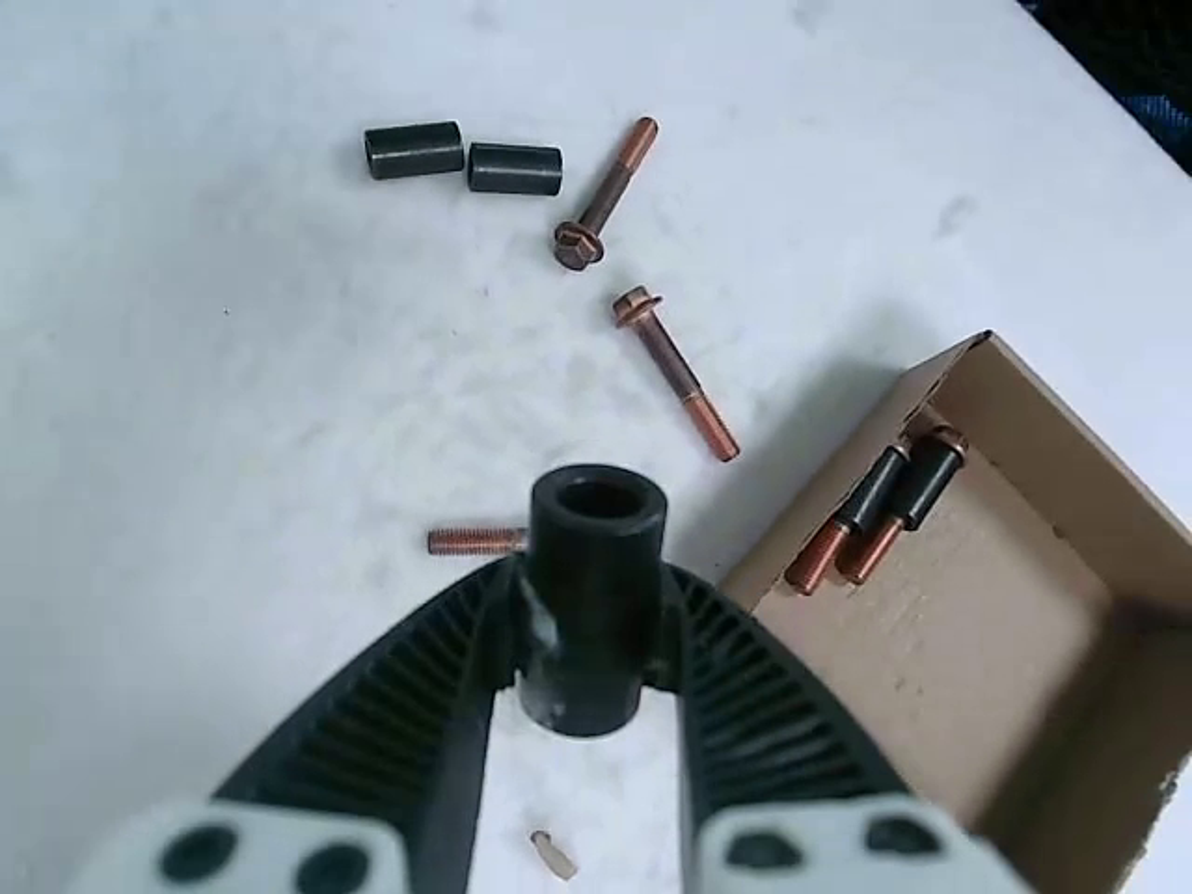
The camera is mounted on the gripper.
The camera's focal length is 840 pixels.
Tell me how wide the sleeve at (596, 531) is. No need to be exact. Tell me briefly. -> Just about 20 millimeters.
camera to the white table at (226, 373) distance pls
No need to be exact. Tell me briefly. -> About 282 millimeters.
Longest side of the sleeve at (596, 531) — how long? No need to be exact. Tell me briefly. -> Roughly 42 millimeters.
